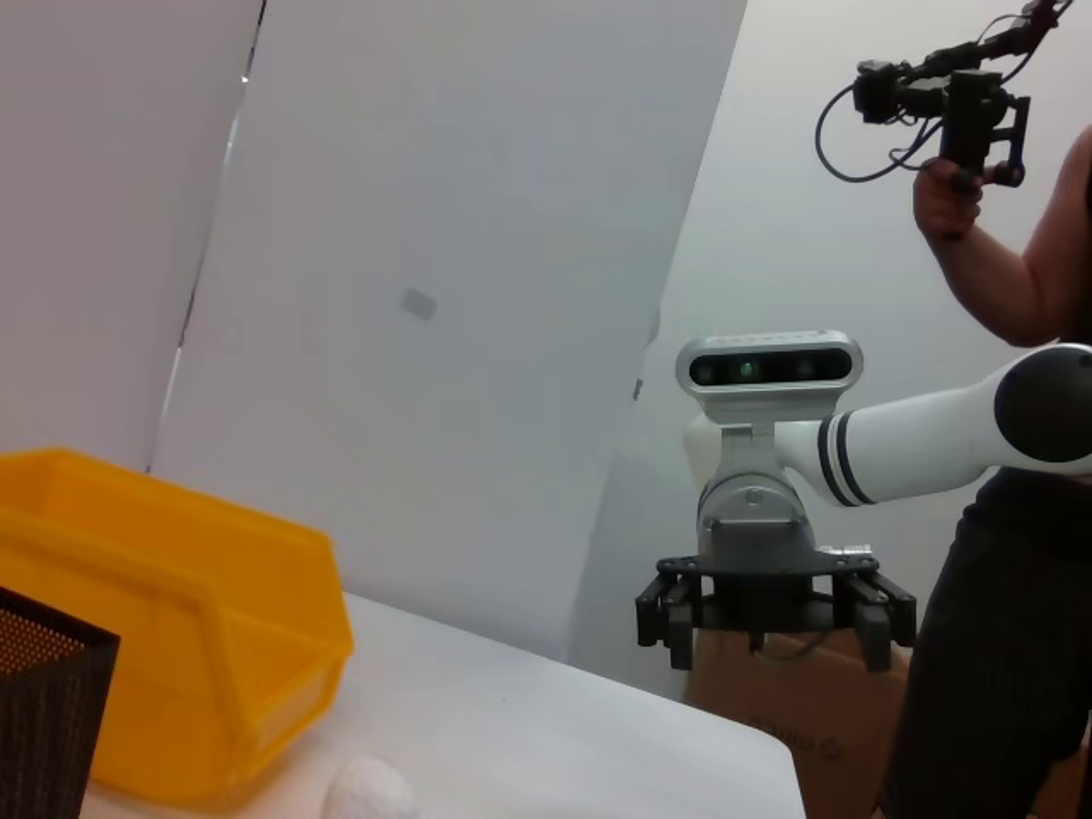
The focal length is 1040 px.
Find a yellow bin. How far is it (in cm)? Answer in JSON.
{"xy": [217, 592], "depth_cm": 47.5}
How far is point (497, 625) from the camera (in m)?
0.914
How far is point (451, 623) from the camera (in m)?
0.915
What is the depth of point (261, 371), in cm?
91.2
